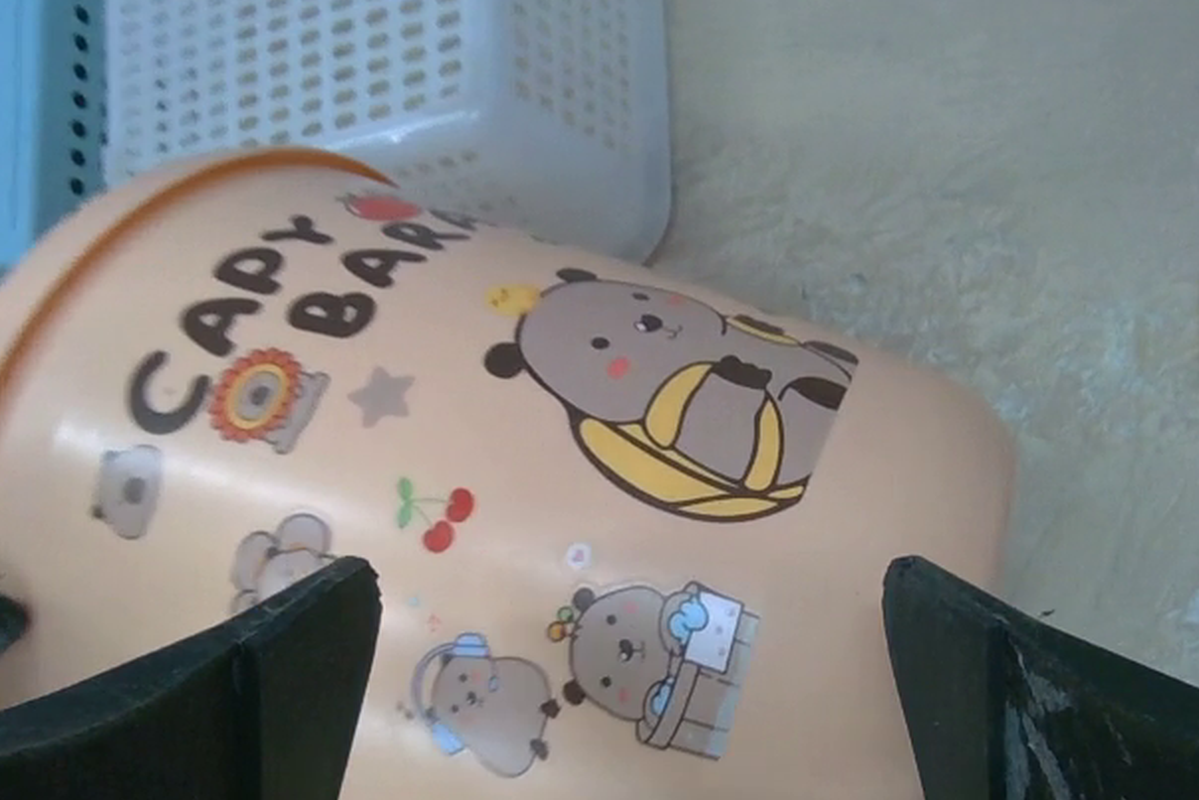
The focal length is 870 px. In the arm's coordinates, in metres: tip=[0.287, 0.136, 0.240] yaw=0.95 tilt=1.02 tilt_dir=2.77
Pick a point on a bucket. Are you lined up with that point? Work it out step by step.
Bucket: at (286, 372)
Spot straight below the gripper: (665, 570)
Offset right in the picture ≈ -0.089 m
Offset up in the picture ≈ 0.045 m
Picture right, in the arm's axes = (cos(yaw), sin(yaw)) = (cos(0.95), sin(0.95)) = (0.582, 0.813)
Picture up, in the arm's axes = (-sin(yaw), cos(yaw)) = (-0.813, 0.582)
Move = offset right × picture right + offset up × picture up = -0.089 × (0.582, 0.813) + 0.045 × (-0.813, 0.582) = (-0.088, -0.046) m
New position = tip + move = (0.287, 0.136) + (-0.088, -0.046) = (0.199, 0.090) m
Length of the move = √((-0.088)² + (-0.046)²) = 0.099 m
Lined up (within 0.02 m)? 0.099 ≥ 0.02, so no
